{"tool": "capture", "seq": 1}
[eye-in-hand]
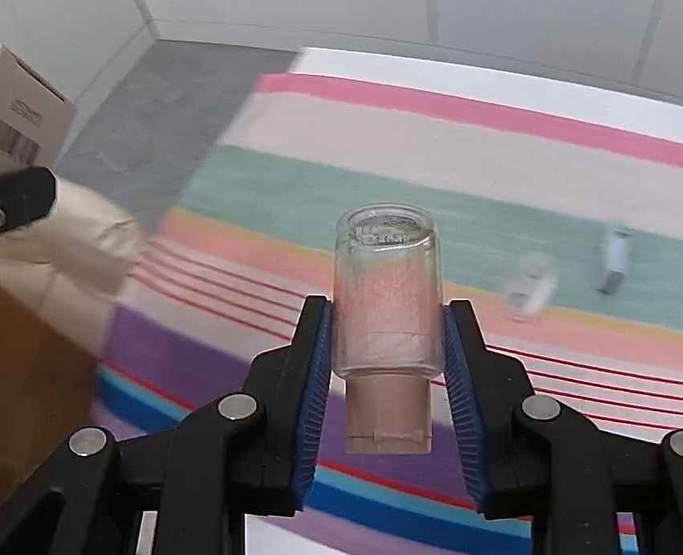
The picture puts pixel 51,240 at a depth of 40 cm.
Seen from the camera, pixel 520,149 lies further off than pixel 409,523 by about 11 cm.
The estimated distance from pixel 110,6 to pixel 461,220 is 126 cm.
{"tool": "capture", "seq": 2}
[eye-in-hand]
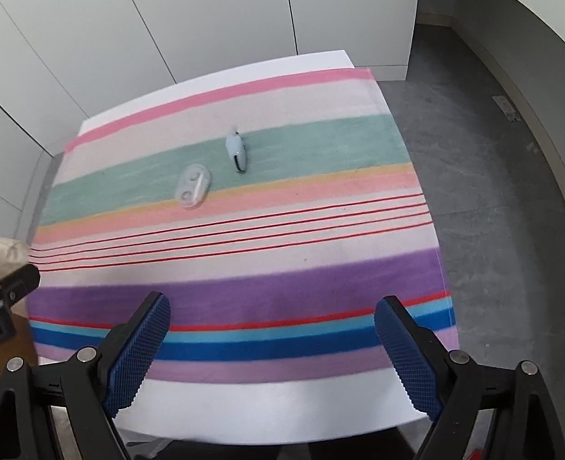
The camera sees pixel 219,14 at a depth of 67 cm.
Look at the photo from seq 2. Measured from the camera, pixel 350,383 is 23 cm away.
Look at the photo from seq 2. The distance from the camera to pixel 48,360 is 27 cm.
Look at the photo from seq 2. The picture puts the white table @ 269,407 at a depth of 23 cm.
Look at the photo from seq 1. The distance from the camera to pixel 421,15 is 94 cm.
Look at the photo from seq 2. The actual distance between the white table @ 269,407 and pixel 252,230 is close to 19 cm.
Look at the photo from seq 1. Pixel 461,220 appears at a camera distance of 40 cm.
